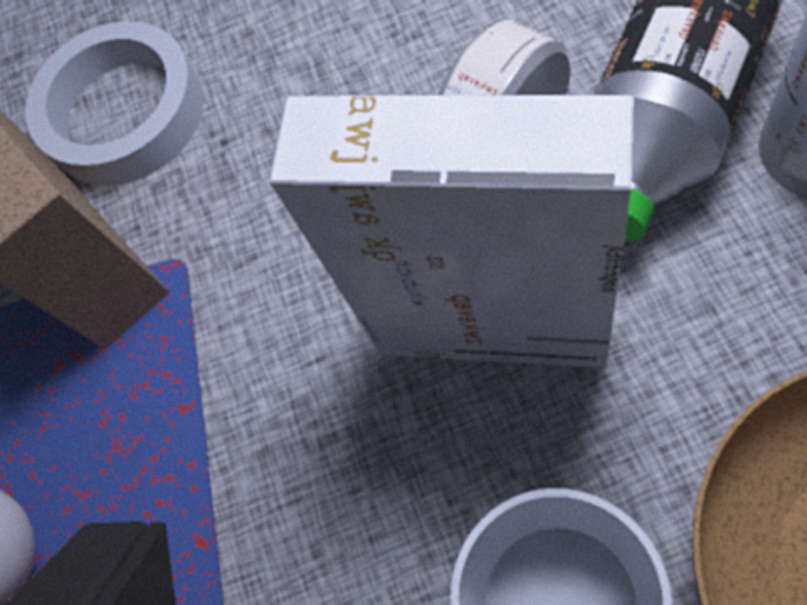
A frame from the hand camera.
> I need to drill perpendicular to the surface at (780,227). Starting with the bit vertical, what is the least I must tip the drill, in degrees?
0
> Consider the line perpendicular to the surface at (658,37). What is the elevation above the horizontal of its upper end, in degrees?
71
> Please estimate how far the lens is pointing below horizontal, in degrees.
65
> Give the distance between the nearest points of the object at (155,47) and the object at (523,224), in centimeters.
16.4
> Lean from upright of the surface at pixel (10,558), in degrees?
9
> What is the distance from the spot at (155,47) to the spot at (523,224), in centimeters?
32.3
